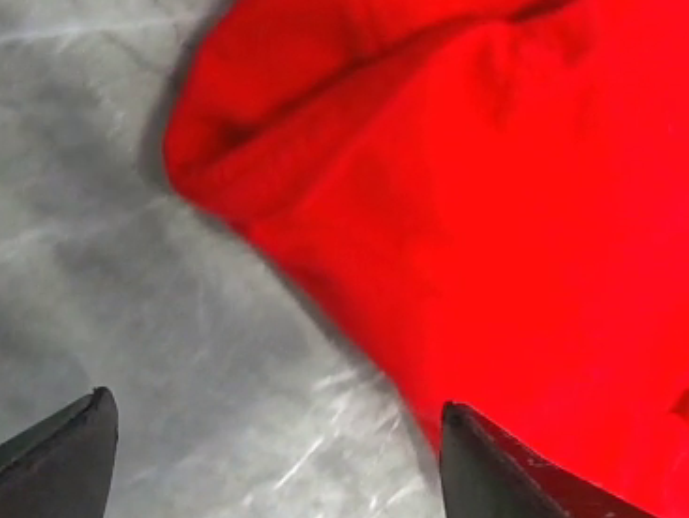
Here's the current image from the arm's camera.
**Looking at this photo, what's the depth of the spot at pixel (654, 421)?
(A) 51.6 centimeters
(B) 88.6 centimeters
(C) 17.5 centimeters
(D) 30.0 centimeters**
D

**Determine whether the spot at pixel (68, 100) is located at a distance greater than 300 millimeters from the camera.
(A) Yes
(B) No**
B

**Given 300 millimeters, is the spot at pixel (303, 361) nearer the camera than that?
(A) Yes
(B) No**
A

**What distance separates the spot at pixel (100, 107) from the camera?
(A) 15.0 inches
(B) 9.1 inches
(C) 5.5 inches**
C

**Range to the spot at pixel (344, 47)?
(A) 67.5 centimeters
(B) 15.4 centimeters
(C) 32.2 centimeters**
B

